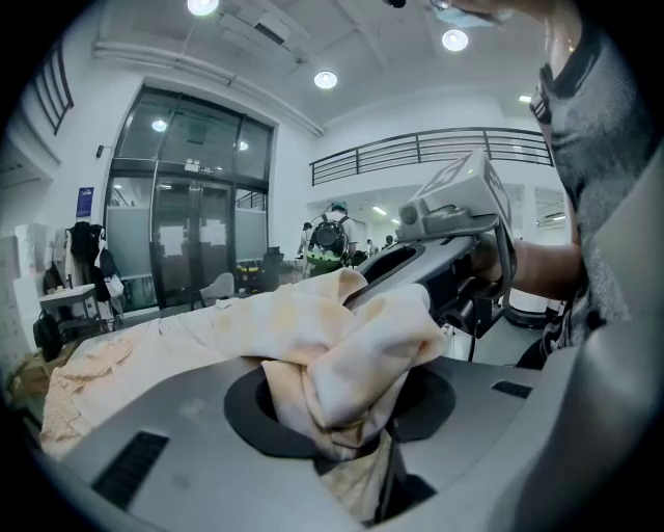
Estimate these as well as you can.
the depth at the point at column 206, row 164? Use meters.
It's roughly 2.39 m from the lens.
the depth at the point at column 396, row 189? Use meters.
It's roughly 3.23 m from the lens.
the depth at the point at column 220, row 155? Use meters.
It's roughly 2.57 m from the lens.
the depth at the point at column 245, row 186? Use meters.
It's roughly 3.20 m from the lens.
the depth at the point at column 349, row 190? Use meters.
It's roughly 3.74 m from the lens.
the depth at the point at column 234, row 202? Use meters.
It's roughly 3.02 m from the lens.
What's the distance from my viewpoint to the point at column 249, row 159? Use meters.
It's about 3.17 m away.
